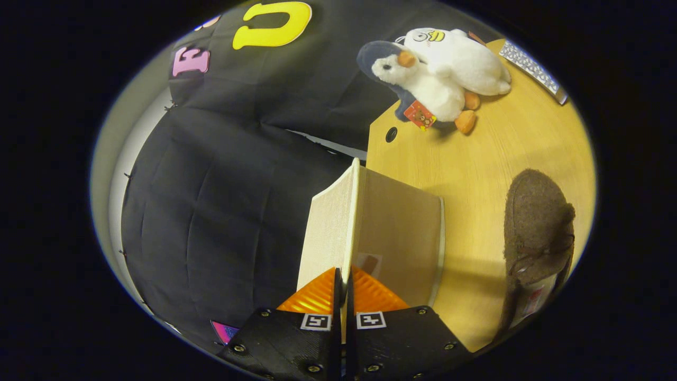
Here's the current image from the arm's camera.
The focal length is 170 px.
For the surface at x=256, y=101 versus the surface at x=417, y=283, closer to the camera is the surface at x=417, y=283.
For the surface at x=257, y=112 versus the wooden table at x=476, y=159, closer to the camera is the wooden table at x=476, y=159.
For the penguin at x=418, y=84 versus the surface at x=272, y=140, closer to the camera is the penguin at x=418, y=84.
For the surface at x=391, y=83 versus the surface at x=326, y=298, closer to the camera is the surface at x=326, y=298.
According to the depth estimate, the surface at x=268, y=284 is 27.7 in from the camera.
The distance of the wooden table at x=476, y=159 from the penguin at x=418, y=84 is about 6.3 in.
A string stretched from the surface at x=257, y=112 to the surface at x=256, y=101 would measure 3.7 in.
